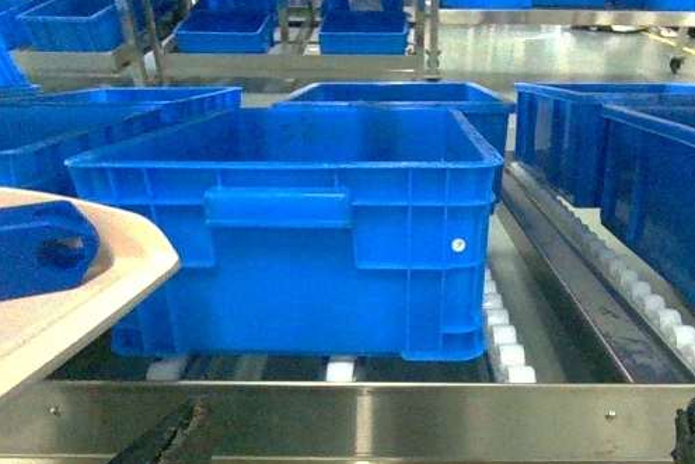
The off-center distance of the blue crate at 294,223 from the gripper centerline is 0.081 meters to the left.
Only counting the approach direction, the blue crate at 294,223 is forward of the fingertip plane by 0.286 meters.
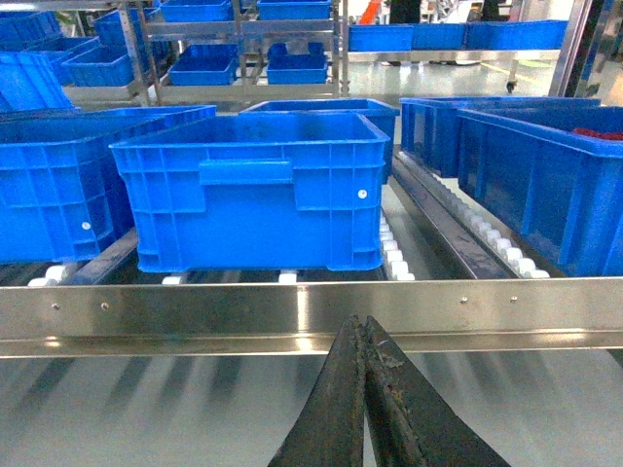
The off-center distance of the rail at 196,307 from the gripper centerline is 0.157 meters to the left.
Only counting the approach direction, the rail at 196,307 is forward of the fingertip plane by 0.271 meters.
